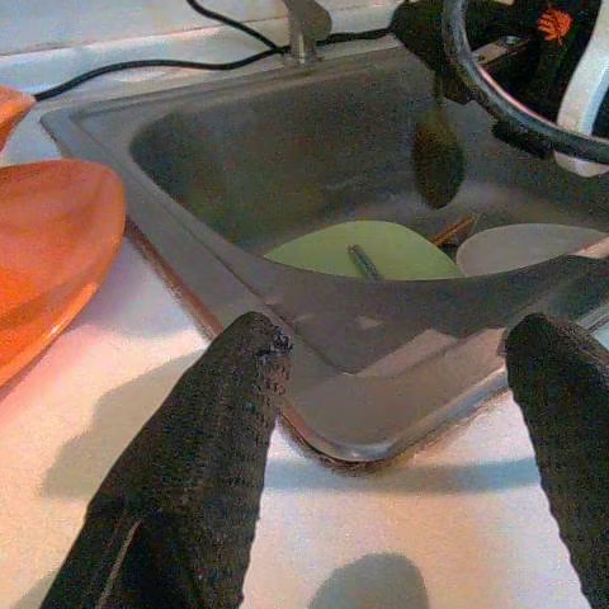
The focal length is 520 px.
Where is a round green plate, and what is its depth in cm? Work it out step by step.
Pixel: (371, 249)
Edges: (278, 246), (444, 252)
Apparent size = sqrt((444 - 278)^2 + (252 - 246)^2) = 166 px
Physical size: about 16.9 cm
Depth = focal length * physical size / apparent size = 520 * 16.9 / 166 = 52.9 cm
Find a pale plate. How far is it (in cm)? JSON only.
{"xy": [537, 246], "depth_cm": 48.7}
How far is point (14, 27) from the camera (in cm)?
41.7
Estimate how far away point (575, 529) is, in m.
0.074
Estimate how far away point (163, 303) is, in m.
0.203
